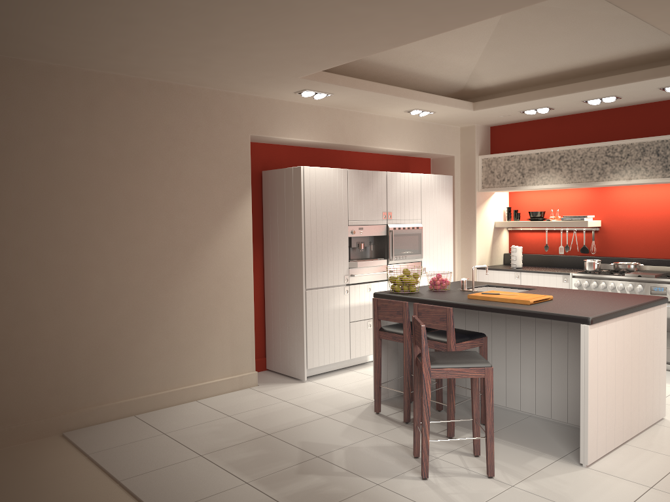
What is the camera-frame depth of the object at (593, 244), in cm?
768.4
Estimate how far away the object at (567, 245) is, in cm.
795.1
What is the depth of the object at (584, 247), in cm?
778.6
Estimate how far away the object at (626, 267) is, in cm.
711.5
